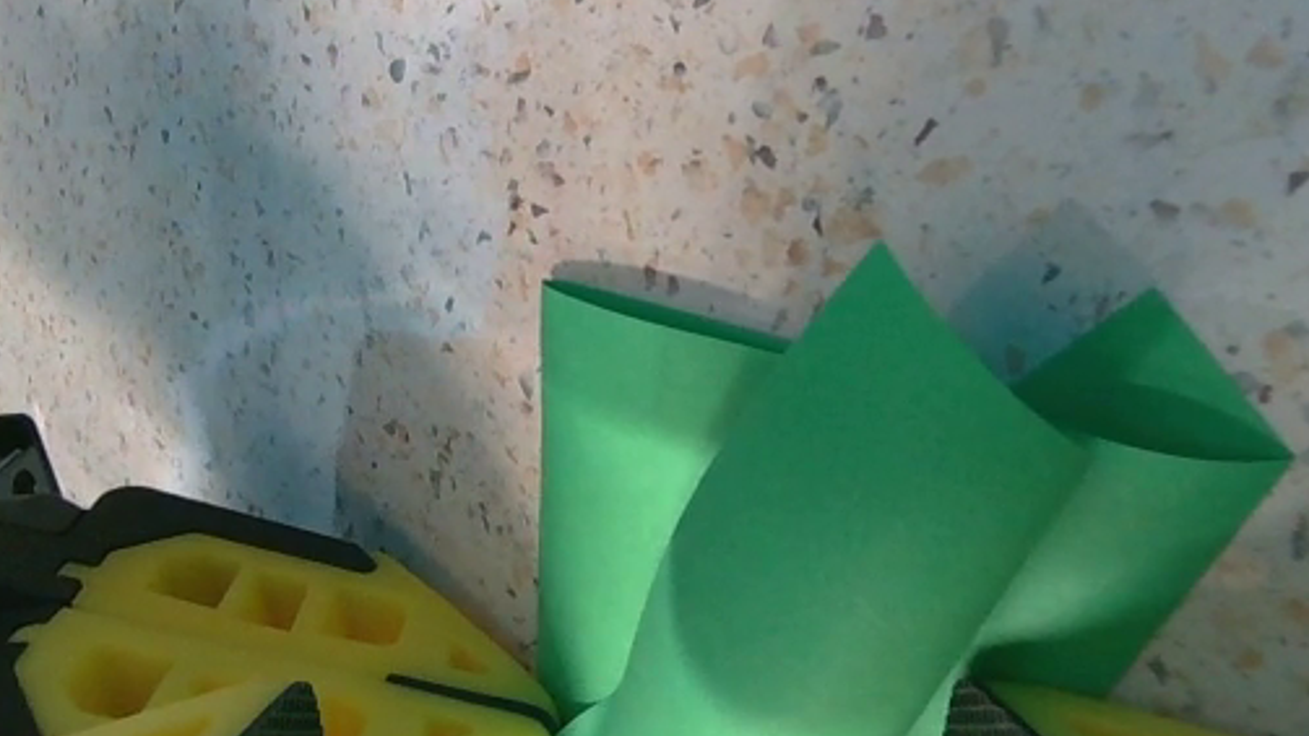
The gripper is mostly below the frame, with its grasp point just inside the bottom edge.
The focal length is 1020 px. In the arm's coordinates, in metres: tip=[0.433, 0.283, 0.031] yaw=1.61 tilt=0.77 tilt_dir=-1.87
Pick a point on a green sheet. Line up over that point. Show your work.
Green sheet: at (792, 537)
Spot straight below the gripper: (657, 717)
Gap right in the picture ≈ 0.015 m
Gap up in the picture ≈ 0.022 m
Picture right, in the arm's axes = (cos(yaw), sin(yaw)) = (cos(1.61), sin(1.61)) = (-0.039, 0.999)
Picture up, in the arm's axes = (-sin(yaw), cos(yaw)) = (-0.999, -0.039)
Move = gap right · picture right + gap up · picture up = 0.015 · (-0.039, 0.999) + 0.022 · (-0.999, -0.039) = (-0.023, 0.014) m
Target = tip + move = (0.433, 0.283) + (-0.023, 0.014) = (0.410, 0.297) m
Distance to move = √((-0.023)² + 0.014²) = 0.027 m
Lined up to begin with (within 0.02 m)? 0.027 ≥ 0.02, so no
